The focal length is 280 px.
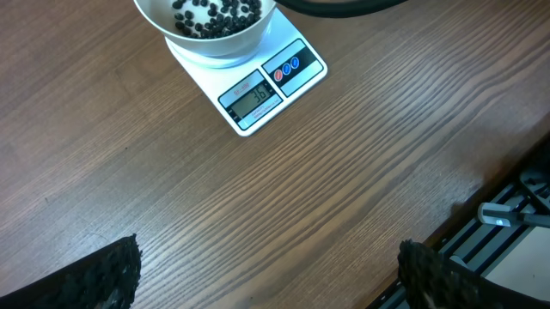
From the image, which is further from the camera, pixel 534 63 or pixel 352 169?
pixel 534 63

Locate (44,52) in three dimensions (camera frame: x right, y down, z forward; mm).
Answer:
(-324, -144, 385)

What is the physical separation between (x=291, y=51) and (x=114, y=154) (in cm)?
27.0

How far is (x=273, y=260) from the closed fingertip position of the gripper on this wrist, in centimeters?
27.1

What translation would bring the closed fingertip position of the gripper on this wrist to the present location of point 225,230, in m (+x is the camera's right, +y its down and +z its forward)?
(-0.063, 0.061, 0.257)

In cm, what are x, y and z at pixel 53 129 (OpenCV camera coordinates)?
(-29.6, -3.5, 36.7)

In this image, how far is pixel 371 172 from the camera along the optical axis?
1.214 ft

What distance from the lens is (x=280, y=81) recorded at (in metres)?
0.367

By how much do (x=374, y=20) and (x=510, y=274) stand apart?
1.271 ft

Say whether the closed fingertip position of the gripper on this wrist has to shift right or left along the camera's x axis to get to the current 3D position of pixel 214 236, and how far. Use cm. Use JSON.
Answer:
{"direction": "left", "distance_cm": 7.7}

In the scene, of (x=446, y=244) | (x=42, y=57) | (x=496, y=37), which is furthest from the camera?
(x=496, y=37)

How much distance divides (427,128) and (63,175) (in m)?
0.489

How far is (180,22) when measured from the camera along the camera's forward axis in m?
0.352

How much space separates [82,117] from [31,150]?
7.7 centimetres

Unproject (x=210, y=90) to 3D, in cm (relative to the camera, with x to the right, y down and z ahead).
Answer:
(-8.4, -8.3, 35.8)

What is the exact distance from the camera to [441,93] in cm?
39.2

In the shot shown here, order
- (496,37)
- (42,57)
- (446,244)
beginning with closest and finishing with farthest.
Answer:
(446,244)
(42,57)
(496,37)

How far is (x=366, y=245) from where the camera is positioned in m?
0.355

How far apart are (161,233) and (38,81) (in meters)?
0.273

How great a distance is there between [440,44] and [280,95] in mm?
253

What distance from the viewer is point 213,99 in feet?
1.172

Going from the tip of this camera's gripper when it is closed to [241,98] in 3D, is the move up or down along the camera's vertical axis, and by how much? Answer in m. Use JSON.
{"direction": "up", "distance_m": 0.108}

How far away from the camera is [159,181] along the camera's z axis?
1.180 ft

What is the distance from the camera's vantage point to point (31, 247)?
0.341 m

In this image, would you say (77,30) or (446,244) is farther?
(77,30)

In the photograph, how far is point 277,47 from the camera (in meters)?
0.371

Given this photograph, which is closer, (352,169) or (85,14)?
(352,169)
